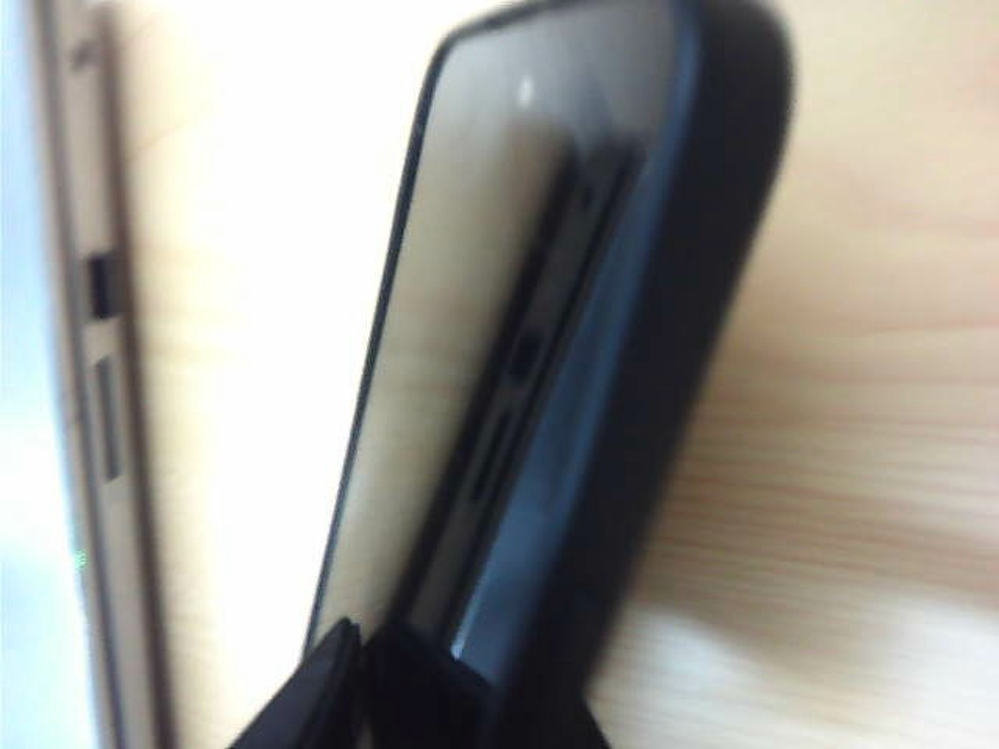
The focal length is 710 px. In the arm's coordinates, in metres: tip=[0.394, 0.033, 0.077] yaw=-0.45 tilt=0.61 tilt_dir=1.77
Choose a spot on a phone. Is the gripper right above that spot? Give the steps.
Phone: pixel (595, 147)
Spot straight below the gripper: (541, 561)
Offset right in the image ~ 0.011 m
Offset up in the image ~ 0.071 m
Image right, in the arm's axes = (cos(yaw), sin(yaw)) = (cos(-0.45), sin(-0.45)) = (0.900, -0.435)
Image up, in the arm's axes = (-sin(yaw), cos(yaw)) = (0.435, 0.900)
Move = offset right * image right + offset up * image up = 0.011 * (0.900, -0.435) + 0.071 * (0.435, 0.900) = (0.041, 0.059) m
Goal = tip + move = (0.394, 0.033) + (0.041, 0.059) = (0.435, 0.092) m
Distance to move = sqrt(0.041**2 + 0.059**2) = 0.072 m
Lined up (within 0.02 m)? 0.072 >= 0.02, so no
